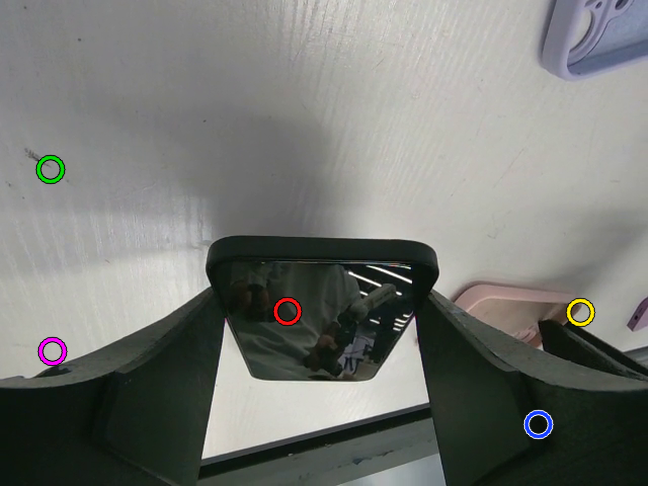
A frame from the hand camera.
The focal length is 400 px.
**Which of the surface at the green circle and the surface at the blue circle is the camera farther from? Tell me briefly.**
The surface at the green circle sits farther back.

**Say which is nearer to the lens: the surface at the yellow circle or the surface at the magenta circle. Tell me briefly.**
That's the surface at the magenta circle.

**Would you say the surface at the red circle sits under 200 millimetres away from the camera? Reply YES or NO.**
YES.

